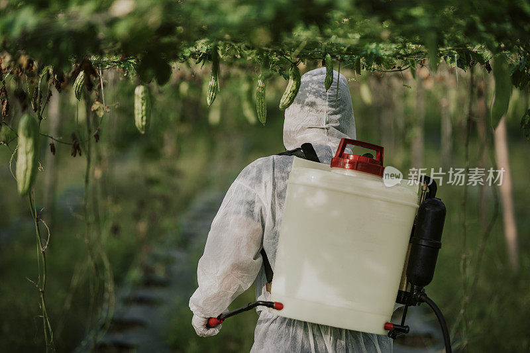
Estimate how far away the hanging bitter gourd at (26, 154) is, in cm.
491.1
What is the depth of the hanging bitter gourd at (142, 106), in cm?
517.9
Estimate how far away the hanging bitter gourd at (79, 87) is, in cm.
524.2
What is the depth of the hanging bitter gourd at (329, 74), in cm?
513.5
